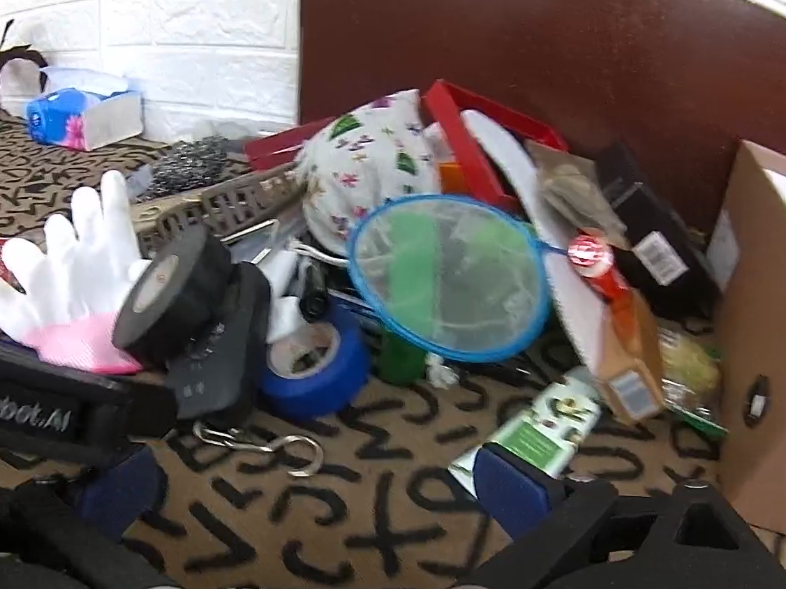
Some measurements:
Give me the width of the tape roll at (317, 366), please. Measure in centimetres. 5.2
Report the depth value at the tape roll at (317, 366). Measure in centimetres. 24.1
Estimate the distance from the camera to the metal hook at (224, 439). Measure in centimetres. 23.3
